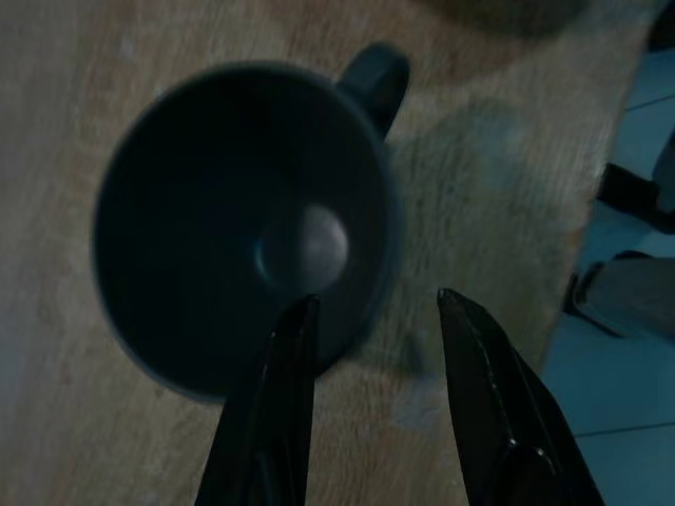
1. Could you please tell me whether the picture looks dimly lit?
Yes, it does.
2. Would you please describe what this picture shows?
A dark mug with a handle sits on a worn wooden surface, seen from above in dim light, with two black gripper fingers reaching in from the bottom edge.
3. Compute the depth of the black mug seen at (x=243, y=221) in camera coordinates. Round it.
The black mug seen at (x=243, y=221) sits about 7 in away.
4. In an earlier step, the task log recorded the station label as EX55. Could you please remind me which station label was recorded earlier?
EX55
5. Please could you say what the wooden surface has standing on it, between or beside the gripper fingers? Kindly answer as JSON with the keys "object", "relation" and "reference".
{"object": "dark mug", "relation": "on", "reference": "wooden surface"}
